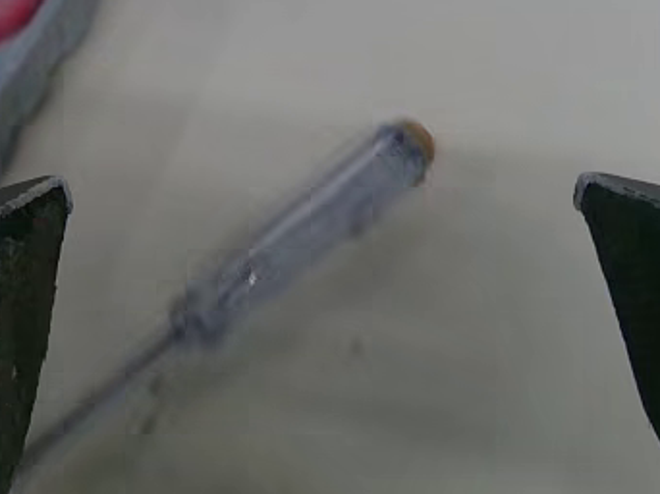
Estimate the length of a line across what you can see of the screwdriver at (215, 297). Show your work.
Real size ≈ 1.2 cm
Opposite edges: (198, 276), (236, 323)
Apparent size = √((236 − 198)² + (323 − 276)²) = 60 px
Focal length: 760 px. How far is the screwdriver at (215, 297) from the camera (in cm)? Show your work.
Distance = focal length × real size / apparent size = 760 × 1.2 / 60 = 15.2 cm
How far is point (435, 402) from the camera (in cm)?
12.8
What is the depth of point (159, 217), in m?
0.160
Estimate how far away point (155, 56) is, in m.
0.192
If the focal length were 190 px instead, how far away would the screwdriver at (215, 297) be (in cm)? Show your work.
Distance = focal length × real size / apparent size = 190 × 1.2 / 60 = 3.8 cm
